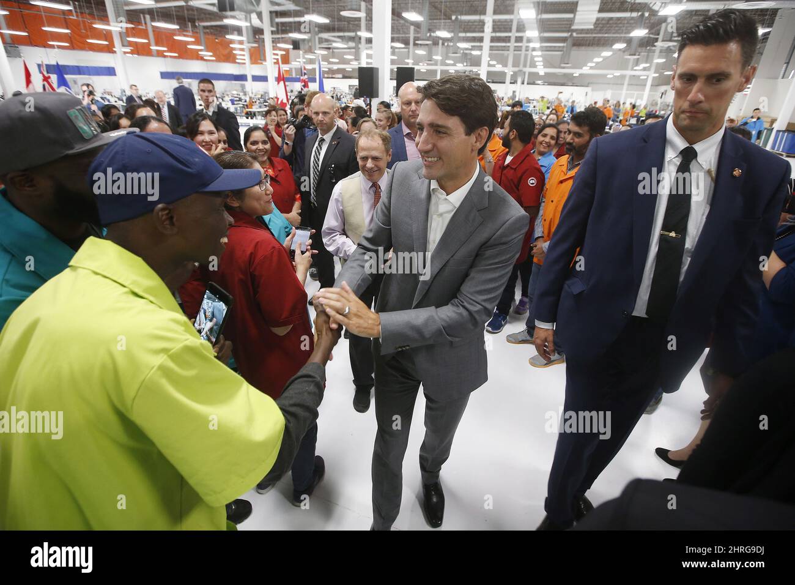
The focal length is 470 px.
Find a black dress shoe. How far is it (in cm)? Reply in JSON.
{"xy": [314, 481], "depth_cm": 188.8}
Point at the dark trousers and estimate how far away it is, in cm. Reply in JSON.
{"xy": [603, 398], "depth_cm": 154.4}
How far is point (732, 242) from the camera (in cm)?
130.6
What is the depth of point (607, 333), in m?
1.44
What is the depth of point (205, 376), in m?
0.84
